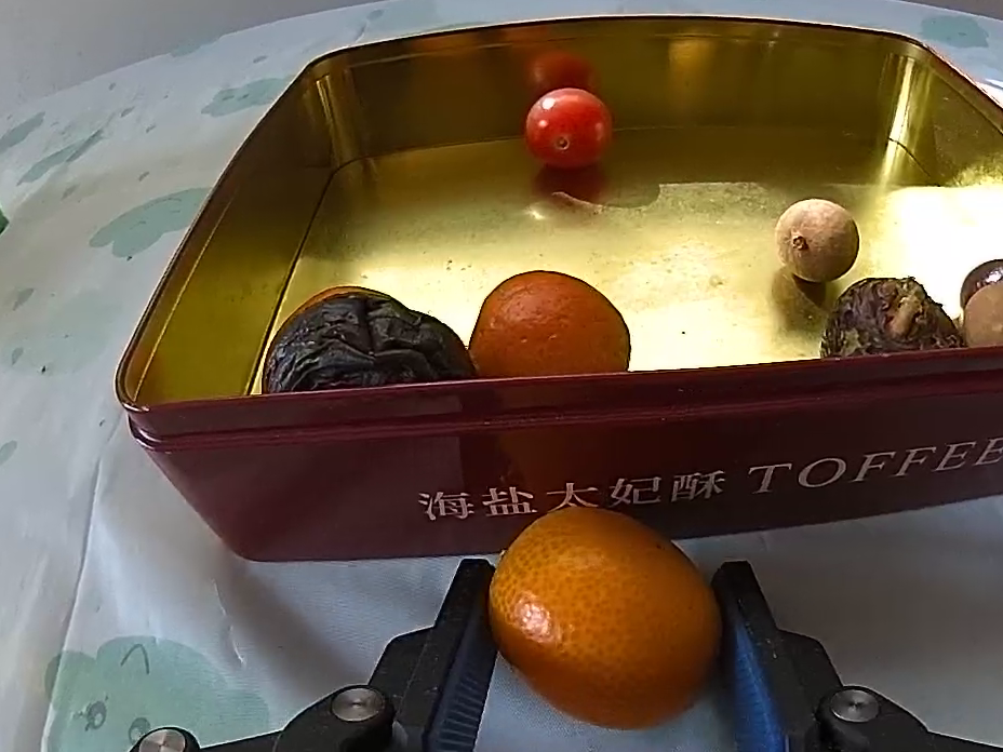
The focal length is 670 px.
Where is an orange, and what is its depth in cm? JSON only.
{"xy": [601, 612], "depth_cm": 9.5}
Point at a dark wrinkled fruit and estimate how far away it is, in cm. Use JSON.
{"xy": [343, 339], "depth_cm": 9.9}
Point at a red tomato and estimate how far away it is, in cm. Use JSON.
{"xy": [565, 124], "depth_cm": 21.2}
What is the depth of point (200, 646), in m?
0.118
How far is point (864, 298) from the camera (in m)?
0.152
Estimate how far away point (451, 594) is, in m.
0.105
